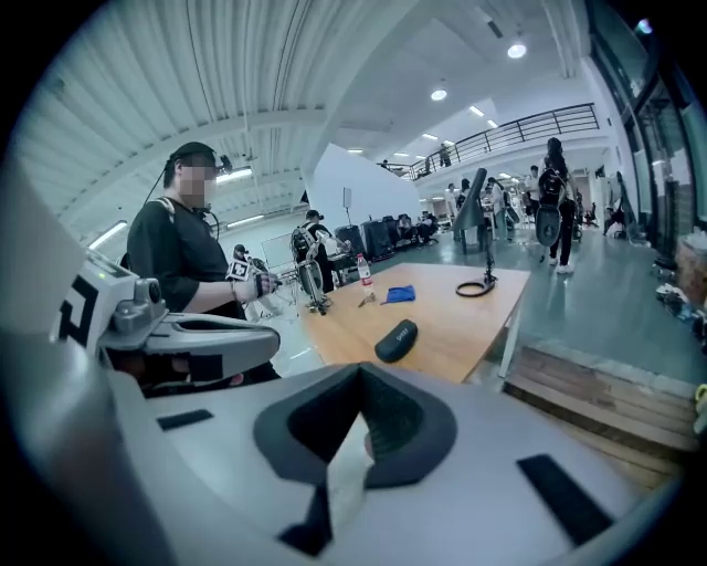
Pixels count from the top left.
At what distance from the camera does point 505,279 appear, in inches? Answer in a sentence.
Point 505,279 has a depth from the camera of 26.5 in.
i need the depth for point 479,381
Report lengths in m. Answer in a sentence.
The distance between the lens and point 479,381 is 0.913 m.
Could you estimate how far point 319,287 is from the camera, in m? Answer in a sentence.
In camera coordinates, point 319,287 has a depth of 0.956 m.
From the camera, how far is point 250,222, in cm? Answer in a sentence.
In camera coordinates, point 250,222 has a depth of 460.0 cm.
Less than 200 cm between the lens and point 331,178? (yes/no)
no
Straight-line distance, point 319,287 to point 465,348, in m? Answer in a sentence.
Point 319,287 and point 465,348 are 0.775 m apart.
